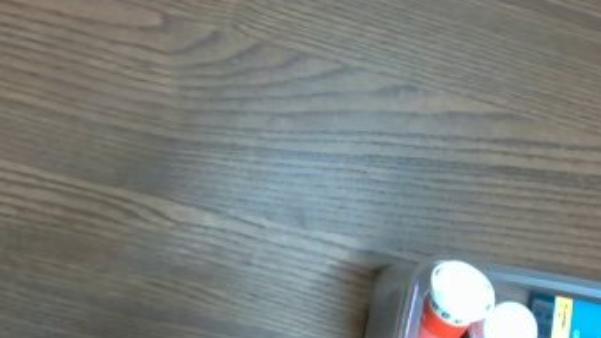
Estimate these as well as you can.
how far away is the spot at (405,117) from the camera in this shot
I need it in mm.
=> Measured from the camera, the spot at (405,117) is 419 millimeters away.
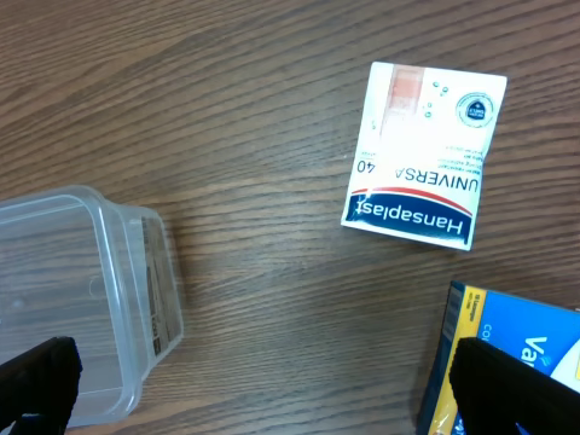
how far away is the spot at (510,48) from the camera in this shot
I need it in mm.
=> Measured from the camera, the spot at (510,48) is 275 millimeters away.
